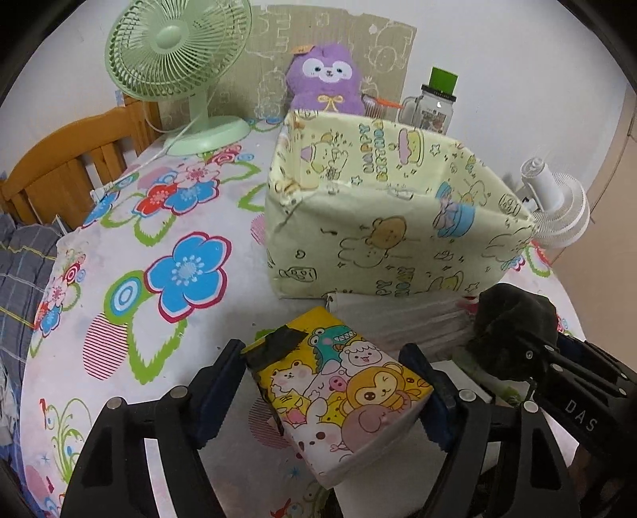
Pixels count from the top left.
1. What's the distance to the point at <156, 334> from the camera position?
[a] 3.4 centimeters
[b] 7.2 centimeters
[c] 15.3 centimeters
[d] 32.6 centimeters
[c] 15.3 centimeters
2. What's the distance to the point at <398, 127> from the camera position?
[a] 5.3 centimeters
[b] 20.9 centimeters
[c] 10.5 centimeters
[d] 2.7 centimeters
[b] 20.9 centimeters
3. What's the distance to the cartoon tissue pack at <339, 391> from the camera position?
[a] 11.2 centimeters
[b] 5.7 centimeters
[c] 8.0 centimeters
[c] 8.0 centimeters
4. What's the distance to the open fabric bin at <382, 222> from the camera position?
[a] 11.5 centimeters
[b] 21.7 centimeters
[a] 11.5 centimeters
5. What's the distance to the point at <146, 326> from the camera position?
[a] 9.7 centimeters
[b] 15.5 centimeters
[b] 15.5 centimeters
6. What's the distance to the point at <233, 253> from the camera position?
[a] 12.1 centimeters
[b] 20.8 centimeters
[b] 20.8 centimeters
